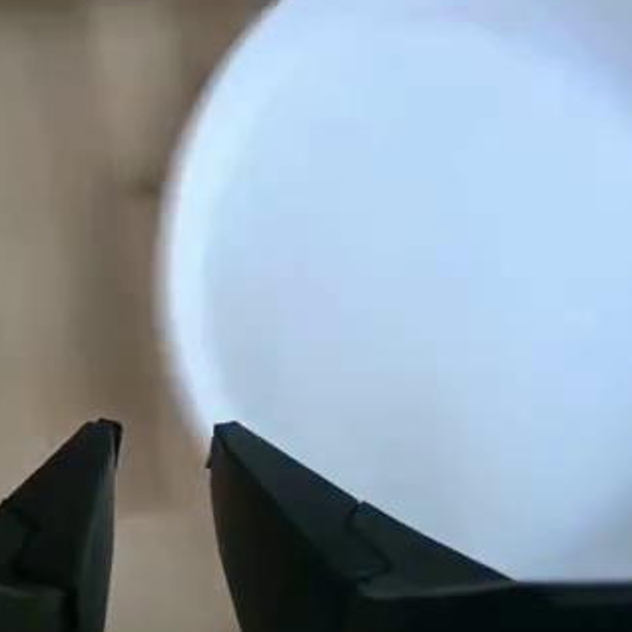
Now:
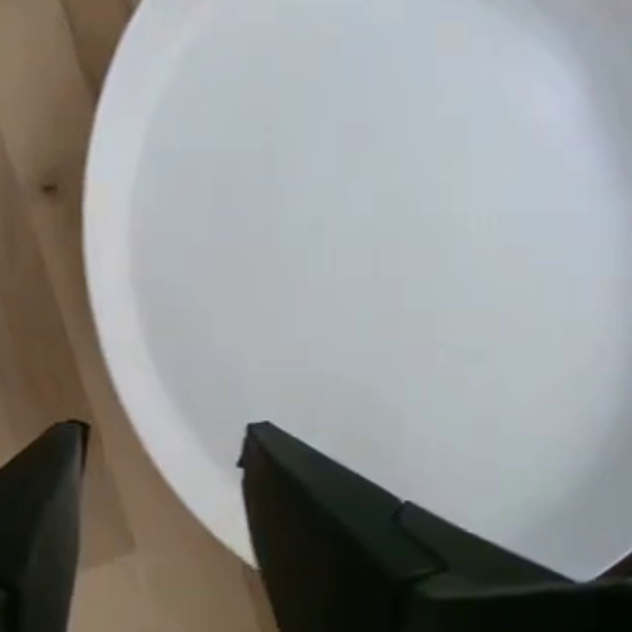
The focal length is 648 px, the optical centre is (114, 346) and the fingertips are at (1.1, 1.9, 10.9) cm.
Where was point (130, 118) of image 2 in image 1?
[223, 133]
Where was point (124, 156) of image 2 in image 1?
[210, 167]
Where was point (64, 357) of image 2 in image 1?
[140, 341]
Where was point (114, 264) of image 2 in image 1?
[191, 259]
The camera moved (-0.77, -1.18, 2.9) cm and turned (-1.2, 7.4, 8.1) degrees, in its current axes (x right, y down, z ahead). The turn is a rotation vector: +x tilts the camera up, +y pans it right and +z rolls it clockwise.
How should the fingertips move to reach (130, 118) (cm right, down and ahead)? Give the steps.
In image 1: (223, 133)
Lens distortion: small
With the camera's turn undone = (223, 133) rotated by (1.2, -7.4, -8.1) degrees = (107, 113)
Shift in x = 107 − 130 = -23 px
Pixels from centre = 107 − 114 = -7 px
Depth = (focal length × move right − pixels from centre × move ahead) ÷ shift = (648 × (-0.77) − (-7) × 2.9) ÷ (-23) = (-498.96 − (-20.3)) ÷ (-23) = -478.66 ÷ (-23) = 20.8 cm
Right of the camera = (x − centre x) × depth ÷ focal length = (130 − 114) × 20.8 ÷ 648 = 0.5 cm
Down from the camera = (y − centre y) × depth ÷ focal length = (118 − 346) × 20.8 ÷ 648 = -7.3 cm
From the fingertips = (right, down, depth) − fingertips = (0.5, -7.3, 20.8) − (1.1, 1.9, 10.9) = (-0.6, -9.2, 9.9) cm
Between the fingers? no
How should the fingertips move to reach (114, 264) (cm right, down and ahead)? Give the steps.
In image 1: (191, 259)
Lens distortion: small
With the camera's turn undone = (191, 259) rotated by (1.2, -7.4, -8.1) degrees = (93, 242)
Shift in y = 242 − 264 = -22 px
Pixels from centre = 242 − 346 = -104 px
Depth = (focal length × move down − pixels from centre × move ahead) ÷ shift = (648 × (-1.18) − (-104) × 2.9) ÷ (-22) = (-764.64 − (-301.6)) ÷ (-22) = -463.04 ÷ (-22) = 21.0 cm
Right of the camera = (x − centre x) × depth ÷ focal length = (114 − 114) × 21.0 ÷ 648 = 0.0 cm
Down from the camera = (y − centre y) × depth ÷ focal length = (264 − 346) × 21.0 ÷ 648 = -2.7 cm
From the fingertips = (right, down, depth) − fingertips = (0.0, -2.7, 21.0) − (1.1, 1.9, 10.9) = (-1.1, -4.6, 10.1) cm
Between the fingers? no
